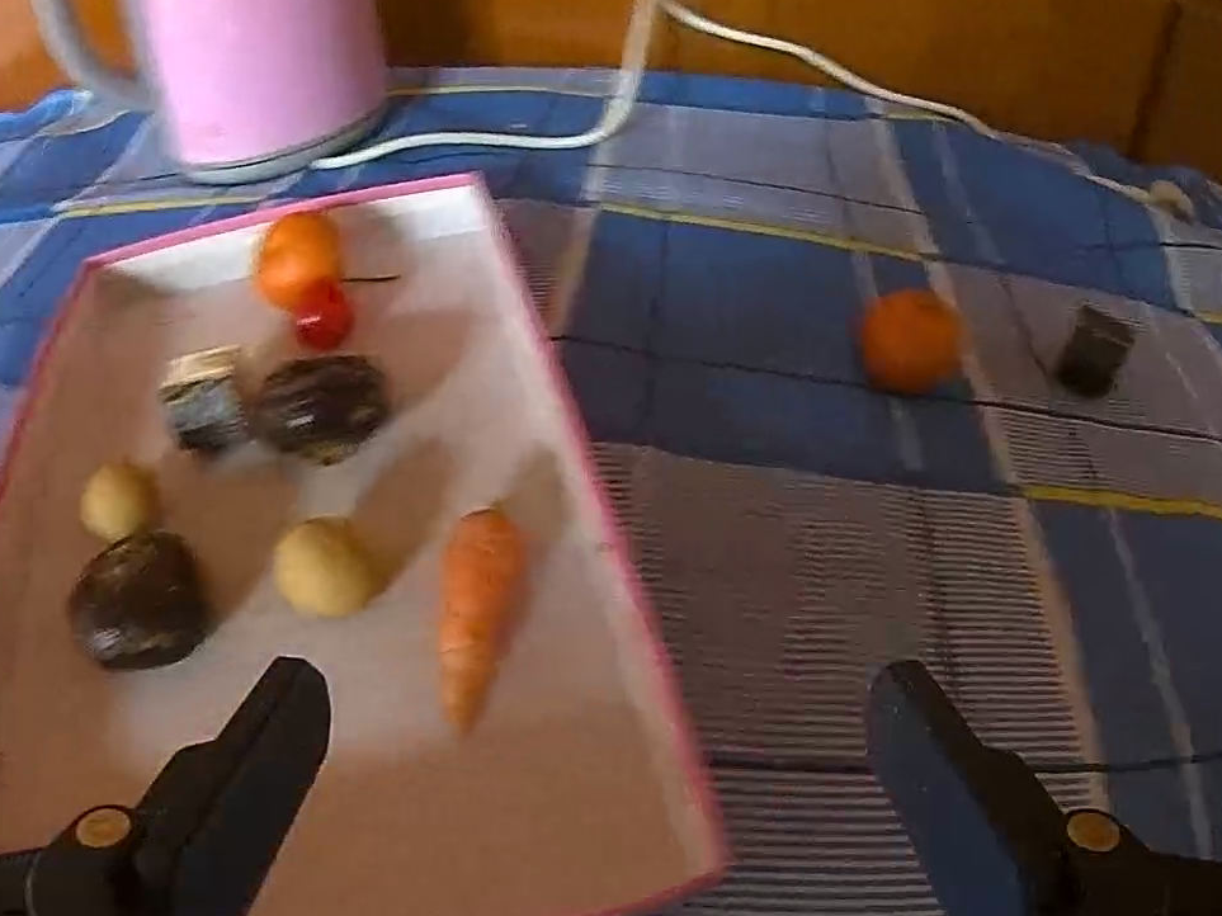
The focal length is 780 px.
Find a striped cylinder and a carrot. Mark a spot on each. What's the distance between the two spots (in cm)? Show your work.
Striped cylinder: at (206, 399), depth ≈ 22.1 cm
Carrot: at (479, 601), depth ≈ 18.6 cm
Gap across the image ≈ 10.6 cm
Depth gap = 22.1 - 18.6 = 3.5 cm
Total distance = √(gap across the image² + depth gap²) = √(10.6² + 3.5²) = 11.2 cm
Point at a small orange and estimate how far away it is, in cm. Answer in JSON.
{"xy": [298, 255], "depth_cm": 27.6}
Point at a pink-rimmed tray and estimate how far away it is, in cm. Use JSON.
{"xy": [401, 793], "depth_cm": 16.4}
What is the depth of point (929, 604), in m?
0.208
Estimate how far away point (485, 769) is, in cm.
16.9
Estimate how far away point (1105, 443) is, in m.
0.262
